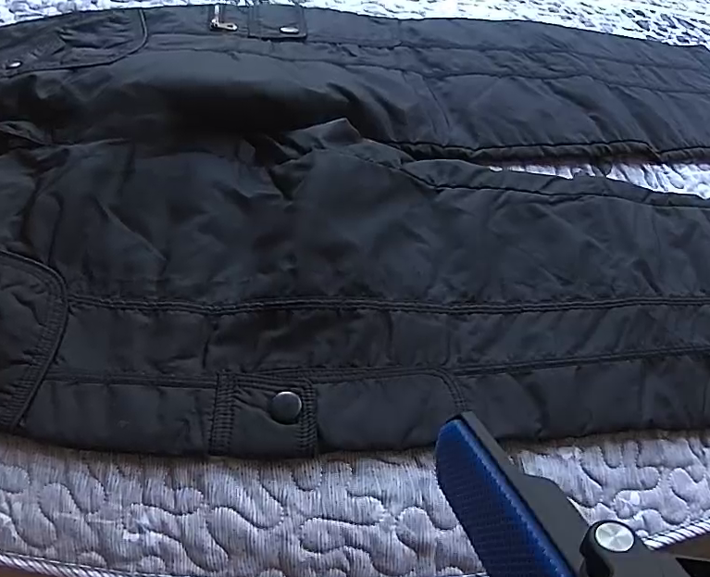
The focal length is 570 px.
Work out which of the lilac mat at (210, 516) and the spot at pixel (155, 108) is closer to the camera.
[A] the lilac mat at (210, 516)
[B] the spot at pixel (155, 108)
A
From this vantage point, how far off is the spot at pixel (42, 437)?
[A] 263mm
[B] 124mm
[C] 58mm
A
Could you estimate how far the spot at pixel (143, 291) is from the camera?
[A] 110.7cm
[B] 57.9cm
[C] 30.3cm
C
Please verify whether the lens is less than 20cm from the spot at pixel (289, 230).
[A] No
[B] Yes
A
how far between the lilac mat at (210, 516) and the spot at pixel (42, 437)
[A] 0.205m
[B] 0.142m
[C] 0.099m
C
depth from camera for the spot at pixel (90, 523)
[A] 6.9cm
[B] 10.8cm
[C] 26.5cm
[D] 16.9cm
C
